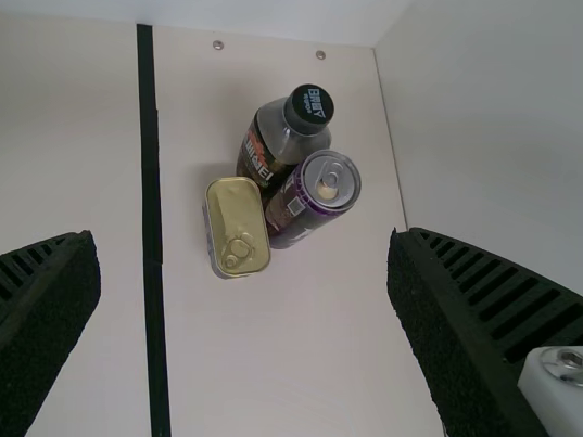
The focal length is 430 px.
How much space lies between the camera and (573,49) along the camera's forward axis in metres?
0.346

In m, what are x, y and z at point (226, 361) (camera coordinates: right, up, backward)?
(-0.066, -0.146, -0.432)

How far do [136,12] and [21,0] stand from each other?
0.120 m

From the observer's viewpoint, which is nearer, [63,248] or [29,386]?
[29,386]

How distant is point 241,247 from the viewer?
42.3 cm

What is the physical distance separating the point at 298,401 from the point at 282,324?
8.0cm

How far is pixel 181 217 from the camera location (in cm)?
45.8

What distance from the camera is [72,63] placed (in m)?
0.463

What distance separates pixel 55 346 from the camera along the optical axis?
8.2 cm

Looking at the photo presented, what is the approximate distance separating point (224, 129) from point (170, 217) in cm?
12.6

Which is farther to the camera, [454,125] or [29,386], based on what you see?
[454,125]

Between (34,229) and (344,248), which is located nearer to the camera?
(34,229)

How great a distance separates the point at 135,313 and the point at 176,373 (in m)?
0.071

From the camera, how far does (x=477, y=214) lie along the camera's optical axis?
44.9 centimetres

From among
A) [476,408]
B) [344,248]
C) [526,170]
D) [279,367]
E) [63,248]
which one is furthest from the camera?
[344,248]

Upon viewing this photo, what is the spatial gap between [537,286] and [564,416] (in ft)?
0.103

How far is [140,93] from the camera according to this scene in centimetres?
48.0

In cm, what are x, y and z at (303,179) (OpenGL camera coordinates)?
(1.0, 3.2, -35.0)

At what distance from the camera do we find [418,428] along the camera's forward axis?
48.0 cm

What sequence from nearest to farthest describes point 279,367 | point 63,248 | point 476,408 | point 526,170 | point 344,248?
point 476,408, point 63,248, point 526,170, point 279,367, point 344,248

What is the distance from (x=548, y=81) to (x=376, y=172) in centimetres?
22.8

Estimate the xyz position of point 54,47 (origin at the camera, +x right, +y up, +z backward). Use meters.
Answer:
(-0.265, 0.192, -0.462)

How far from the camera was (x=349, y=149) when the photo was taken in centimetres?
55.5
